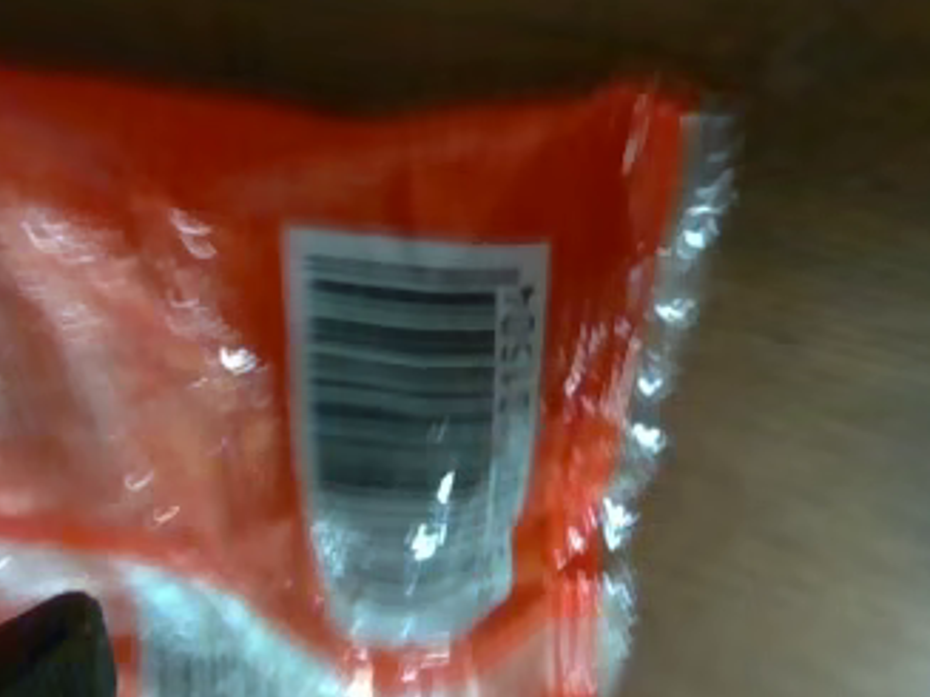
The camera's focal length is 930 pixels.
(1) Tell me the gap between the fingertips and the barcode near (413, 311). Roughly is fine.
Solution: 4 centimeters
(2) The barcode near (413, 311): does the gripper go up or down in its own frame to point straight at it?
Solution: up
